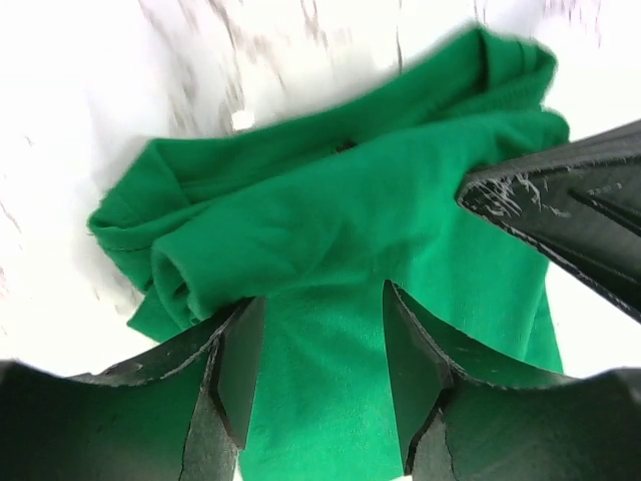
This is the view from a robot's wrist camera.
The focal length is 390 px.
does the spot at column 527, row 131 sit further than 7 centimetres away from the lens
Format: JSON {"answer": true}
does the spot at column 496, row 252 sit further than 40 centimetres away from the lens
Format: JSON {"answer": false}
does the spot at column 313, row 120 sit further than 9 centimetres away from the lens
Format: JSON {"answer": true}
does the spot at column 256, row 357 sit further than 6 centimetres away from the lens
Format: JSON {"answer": true}
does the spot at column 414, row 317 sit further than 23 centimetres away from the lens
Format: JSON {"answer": false}
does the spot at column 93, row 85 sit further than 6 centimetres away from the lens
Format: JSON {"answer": true}
